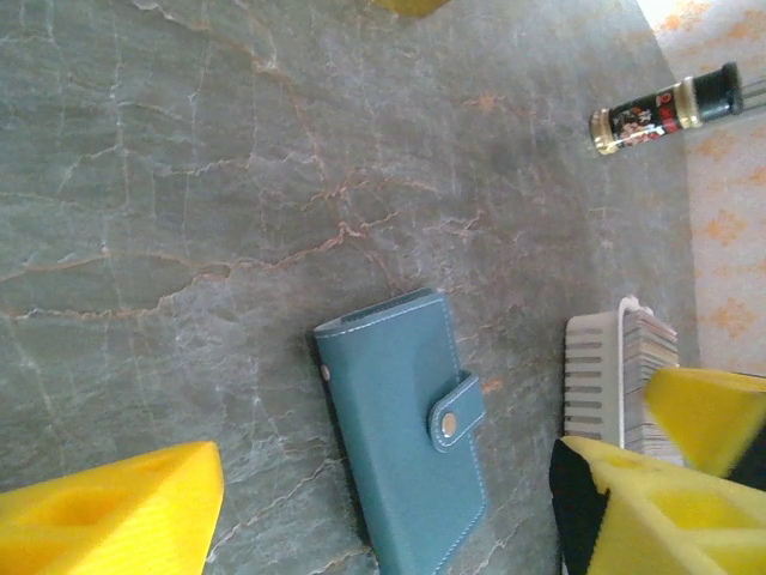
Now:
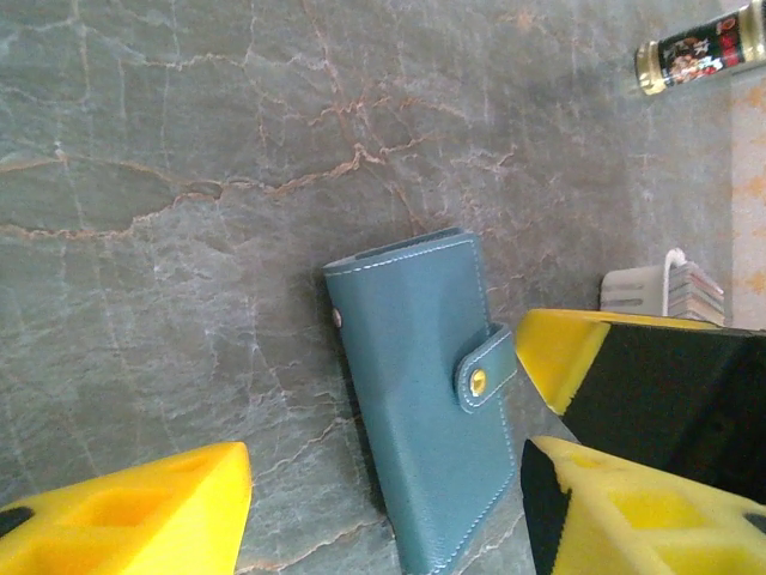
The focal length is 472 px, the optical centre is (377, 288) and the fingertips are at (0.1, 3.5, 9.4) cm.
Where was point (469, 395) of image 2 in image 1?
[442, 436]
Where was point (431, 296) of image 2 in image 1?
[406, 349]
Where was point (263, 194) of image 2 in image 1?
[263, 271]
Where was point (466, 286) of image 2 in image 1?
[437, 340]
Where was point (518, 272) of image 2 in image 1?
[487, 322]
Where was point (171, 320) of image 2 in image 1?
[189, 380]
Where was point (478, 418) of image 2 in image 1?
[450, 456]
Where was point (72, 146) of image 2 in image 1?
[114, 244]
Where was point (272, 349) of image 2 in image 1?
[271, 401]
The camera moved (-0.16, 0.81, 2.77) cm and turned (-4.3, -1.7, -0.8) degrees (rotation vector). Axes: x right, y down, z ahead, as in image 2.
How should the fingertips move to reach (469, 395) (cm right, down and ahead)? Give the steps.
Match in image 1: (442, 436)
Lens distortion: small, but the point shifts too little to triangulate reliably
Depth: about 16.4 cm
Right of the camera = (x - centre x) * depth / focal length = (469 - 377) * 16.4 / 472 = 3.2 cm
Down from the camera = (y - centre y) * depth / focal length = (395 - 288) * 16.4 / 472 = 3.7 cm
From the fingertips = (right, down, depth) - fingertips = (3.2, 3.7, 16.4) - (0.1, 3.5, 9.4) = (3.1, 0.2, 7.0) cm
If I closed now, would that point be between the fingertips? no
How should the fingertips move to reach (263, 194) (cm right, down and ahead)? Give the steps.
Match in image 1: (263, 271)
Lens distortion: small
Without the rotation = (263, 271) rotated by (4.3, 1.7, 0.8) degrees = (278, 234)
Shift in y = 234 - 194 = 40 px
Pixels from centre = 234 - 288 = -54 px
Depth = (focal length * move down - pixels from centre * move ahead) / shift = (472 * 0.81 - (-54) * 2.77) / 40 = (382.32 - (-149.58)) / 40 = 531.9 / 40 = 13.3 cm
Right of the camera = (x - centre x) * depth / focal length = (263 - 377) * 13.3 / 472 = -3.2 cm
Down from the camera = (y - centre y) * depth / focal length = (194 - 288) * 13.3 / 472 = -2.6 cm
From the fingertips = (right, down, depth) - fingertips = (-3.2, -2.6, 13.3) - (0.1, 3.5, 9.4) = (-3.3, -6.1, 3.9) cm
If I closed now, would that point be between the fingertips? no
